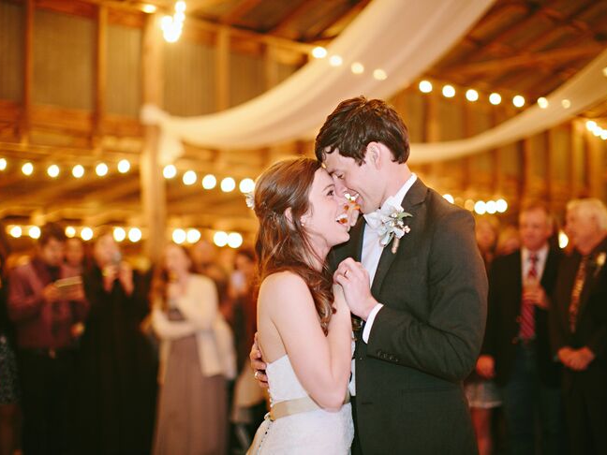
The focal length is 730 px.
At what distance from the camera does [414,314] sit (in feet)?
7.06

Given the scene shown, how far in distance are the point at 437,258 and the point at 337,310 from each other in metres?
0.33

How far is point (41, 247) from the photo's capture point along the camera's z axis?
516 cm

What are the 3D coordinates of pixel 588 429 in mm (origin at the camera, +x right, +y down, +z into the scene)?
(1573, 1113, 4052)

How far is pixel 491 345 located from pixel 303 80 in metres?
2.13

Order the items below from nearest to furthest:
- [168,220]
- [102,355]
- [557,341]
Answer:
[557,341]
[102,355]
[168,220]

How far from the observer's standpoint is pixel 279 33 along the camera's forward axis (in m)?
8.67

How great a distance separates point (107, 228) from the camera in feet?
18.1

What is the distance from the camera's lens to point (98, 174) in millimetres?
7409

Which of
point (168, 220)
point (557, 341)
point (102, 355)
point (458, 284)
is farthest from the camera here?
point (168, 220)

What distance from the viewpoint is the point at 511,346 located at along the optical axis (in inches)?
175

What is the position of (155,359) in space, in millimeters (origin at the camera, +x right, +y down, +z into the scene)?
(-1177, 1050, 5859)

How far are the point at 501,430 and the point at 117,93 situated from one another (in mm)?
4771

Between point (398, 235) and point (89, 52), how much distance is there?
5795 millimetres

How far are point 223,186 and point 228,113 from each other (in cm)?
256

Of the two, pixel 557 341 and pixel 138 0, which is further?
pixel 138 0

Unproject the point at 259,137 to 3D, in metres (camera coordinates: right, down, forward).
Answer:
(-0.35, -0.72, 5.87)

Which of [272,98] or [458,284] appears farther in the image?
[272,98]

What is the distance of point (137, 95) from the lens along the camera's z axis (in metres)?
7.47

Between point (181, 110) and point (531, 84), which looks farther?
point (531, 84)

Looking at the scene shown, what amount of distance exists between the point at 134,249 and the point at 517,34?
19.9 ft

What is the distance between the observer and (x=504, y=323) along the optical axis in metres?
4.48

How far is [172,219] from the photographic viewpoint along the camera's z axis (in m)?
9.55
